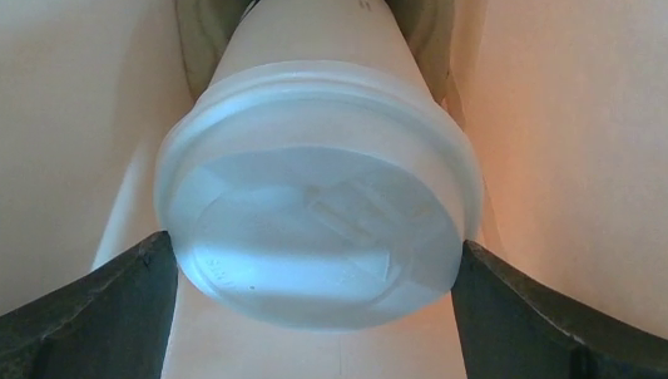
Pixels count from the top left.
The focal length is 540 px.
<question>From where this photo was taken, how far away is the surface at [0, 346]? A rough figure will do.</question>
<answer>Around 7 centimeters.</answer>
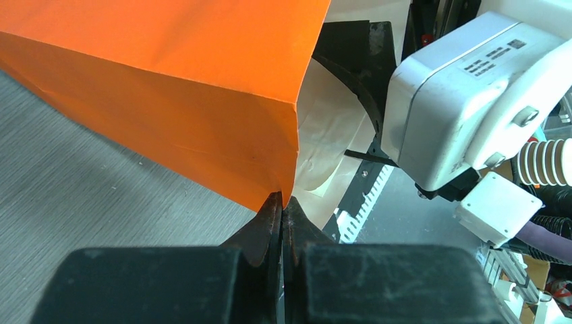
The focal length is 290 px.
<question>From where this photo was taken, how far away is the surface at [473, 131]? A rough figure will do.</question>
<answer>Around 8 centimeters.</answer>
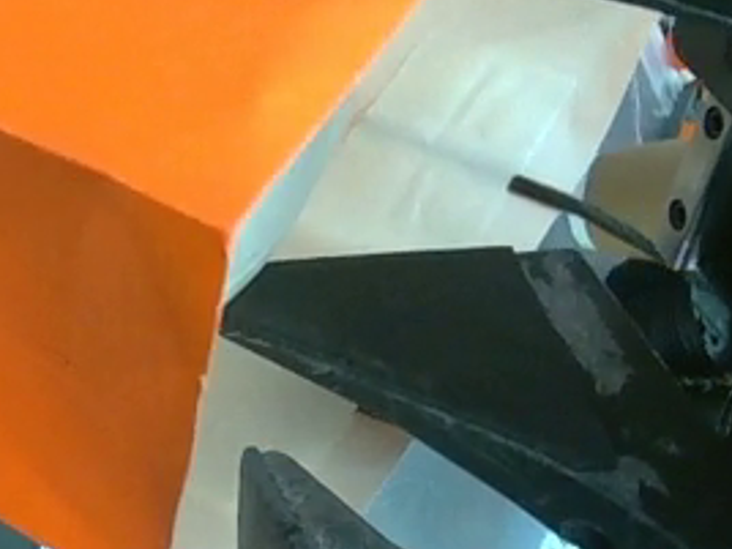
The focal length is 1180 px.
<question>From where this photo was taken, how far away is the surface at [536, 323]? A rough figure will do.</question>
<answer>Around 22 centimeters.</answer>
